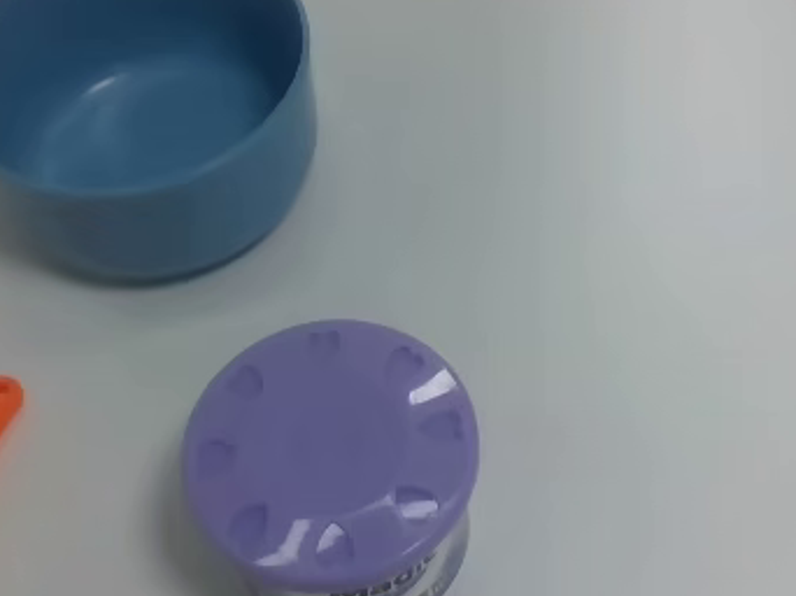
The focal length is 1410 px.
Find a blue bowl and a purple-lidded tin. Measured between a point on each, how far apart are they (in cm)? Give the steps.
Blue bowl: at (133, 96), depth: about 49.7 cm
Purple-lidded tin: at (338, 471), depth: about 35.5 cm
Offset across the image: about 13.9 cm
Depth offset = 49.7 - 35.5 = 14.2 cm
Total distance = sqrt(offset across the image^2 + depth offset^2) = sqrt(13.9^2 + 14.2^2) = 19.9 cm
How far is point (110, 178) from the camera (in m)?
0.480
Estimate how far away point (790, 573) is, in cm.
39.3
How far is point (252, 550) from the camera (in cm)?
34.6
